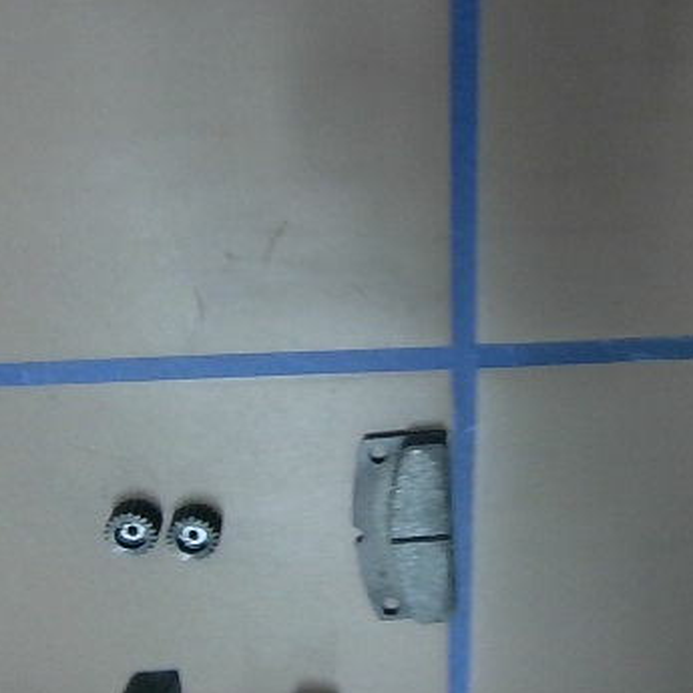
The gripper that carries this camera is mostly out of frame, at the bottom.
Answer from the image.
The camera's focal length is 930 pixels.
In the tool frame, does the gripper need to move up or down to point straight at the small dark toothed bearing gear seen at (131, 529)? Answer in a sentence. To aim directly at the small dark toothed bearing gear seen at (131, 529), the end effector must shift, in its own frame, down.
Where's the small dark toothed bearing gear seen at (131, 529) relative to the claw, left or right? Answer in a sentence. For alignment with the small dark toothed bearing gear seen at (131, 529), the direction of travel is left.
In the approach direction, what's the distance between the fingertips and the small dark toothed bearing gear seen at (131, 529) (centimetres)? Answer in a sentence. Ignoring sideways offset, the small dark toothed bearing gear seen at (131, 529) is ahead of the fingertips along the gripper's axis by 22.8 centimetres.
